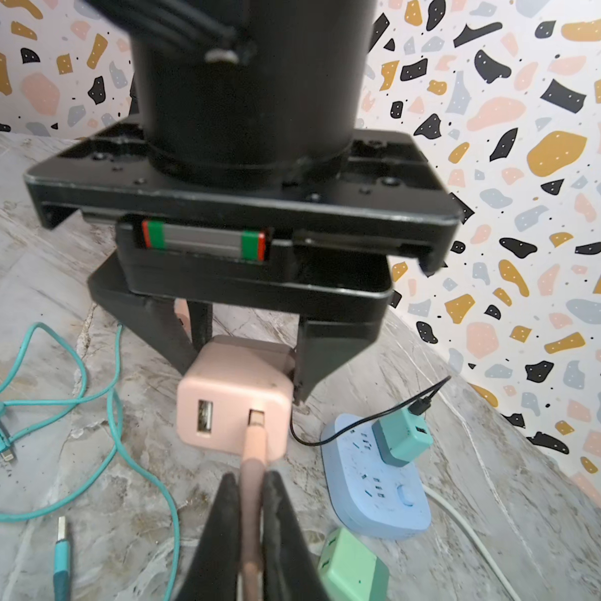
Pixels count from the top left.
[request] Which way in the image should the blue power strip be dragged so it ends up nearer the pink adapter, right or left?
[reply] left
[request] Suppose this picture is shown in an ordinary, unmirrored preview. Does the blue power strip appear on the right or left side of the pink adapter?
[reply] right
